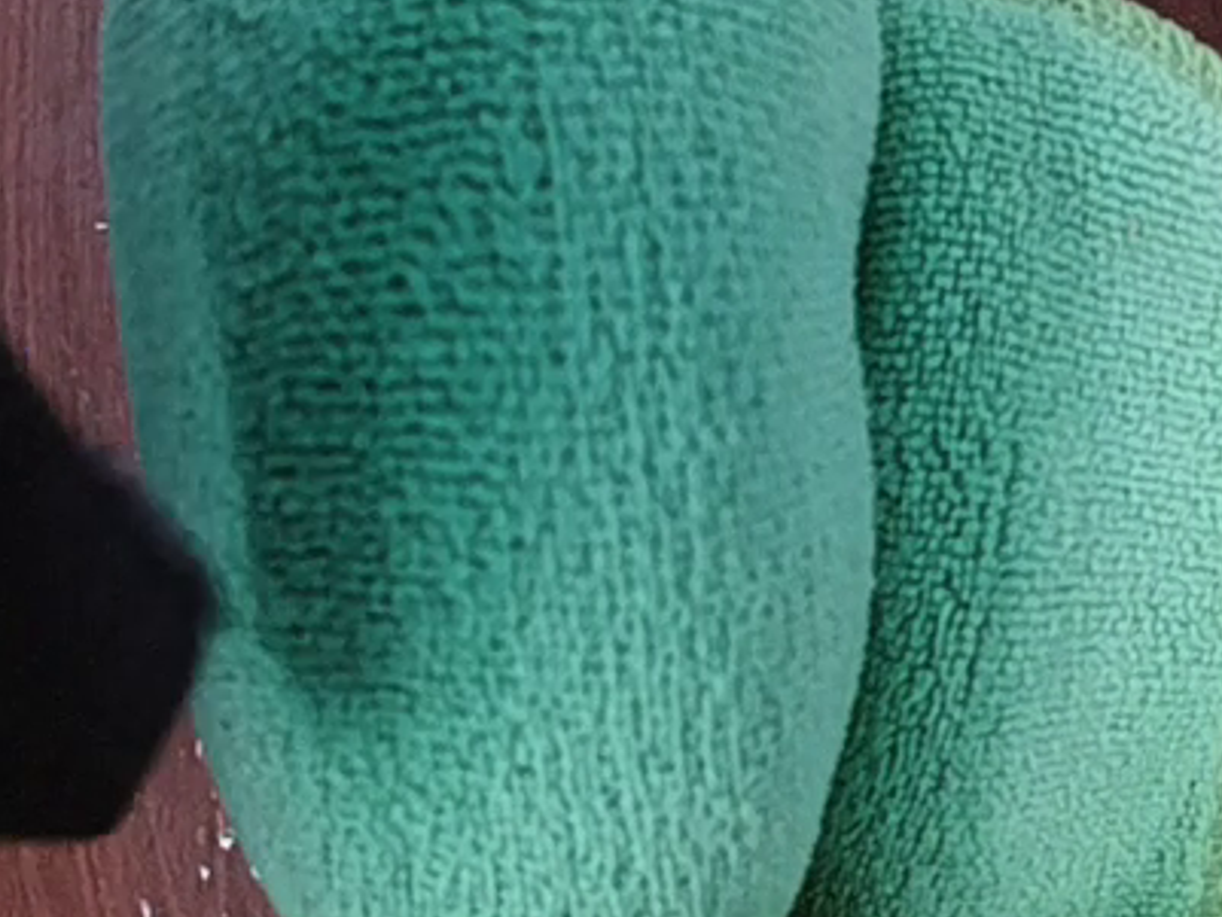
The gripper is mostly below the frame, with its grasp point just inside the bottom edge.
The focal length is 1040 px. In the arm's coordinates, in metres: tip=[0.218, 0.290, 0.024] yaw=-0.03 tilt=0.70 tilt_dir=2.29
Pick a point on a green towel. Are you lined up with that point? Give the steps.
Green towel: pixel (501, 56)
Where the gripper would land if lowered vertically: (625, 830)
Offset right in the image ≈ 0.020 m, after correcting for the viewing angle (in raw pixels, the point is left of the landing spot)
Offset up in the image ≈ 0.068 m
Image right, in the arm's axes = (cos(yaw), sin(yaw)) = (cos(-0.03), sin(-0.03)) = (1.000, -0.030)
Image up, in the arm's axes = (-sin(yaw), cos(yaw)) = (0.030, 1.000)
Move = offset right × image right + offset up × image up = 0.020 × (1.000, -0.030) + 0.068 × (0.030, 1.000) = (0.022, 0.067) m
New position = tip + move = (0.218, 0.290) + (0.022, 0.067) = (0.240, 0.357) m
Distance to move = √(0.022² + 0.067²) = 0.071 m
Lined up (within 0.02 m)? 0.071 ≥ 0.02, so no
